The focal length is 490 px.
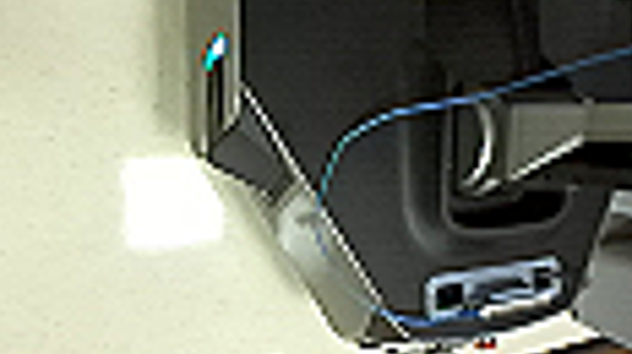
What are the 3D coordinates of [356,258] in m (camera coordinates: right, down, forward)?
(0.045, 0.089, 0.539)

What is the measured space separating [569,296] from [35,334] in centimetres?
77.9

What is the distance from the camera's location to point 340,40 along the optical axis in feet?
1.750

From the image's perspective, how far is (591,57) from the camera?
691 mm

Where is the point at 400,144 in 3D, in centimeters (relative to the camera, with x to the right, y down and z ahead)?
(9.5, -3.7, 55.1)

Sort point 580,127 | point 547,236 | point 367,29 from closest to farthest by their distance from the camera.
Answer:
point 580,127 → point 367,29 → point 547,236

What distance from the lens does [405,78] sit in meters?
0.557

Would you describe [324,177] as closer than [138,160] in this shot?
Yes

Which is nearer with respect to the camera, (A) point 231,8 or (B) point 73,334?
(A) point 231,8

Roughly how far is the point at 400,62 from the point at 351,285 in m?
0.262

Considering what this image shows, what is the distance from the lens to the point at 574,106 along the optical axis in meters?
0.459

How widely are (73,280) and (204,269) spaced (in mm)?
191

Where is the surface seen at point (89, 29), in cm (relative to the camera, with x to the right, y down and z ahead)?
(-32.5, -21.3, 73.8)

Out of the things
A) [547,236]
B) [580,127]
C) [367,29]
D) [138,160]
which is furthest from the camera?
[138,160]

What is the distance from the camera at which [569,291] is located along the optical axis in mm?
670

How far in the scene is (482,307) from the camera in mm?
571

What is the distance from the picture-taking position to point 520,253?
2.060 feet

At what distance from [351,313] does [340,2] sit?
1.276 ft

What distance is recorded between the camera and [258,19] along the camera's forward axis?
1.658ft

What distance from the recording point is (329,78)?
527mm

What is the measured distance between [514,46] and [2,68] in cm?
70.8

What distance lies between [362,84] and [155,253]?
0.463 metres
